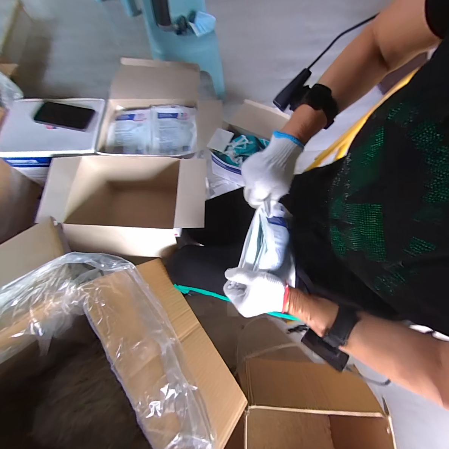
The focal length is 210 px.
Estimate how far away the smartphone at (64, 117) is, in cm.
58.7
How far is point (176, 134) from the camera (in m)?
0.606
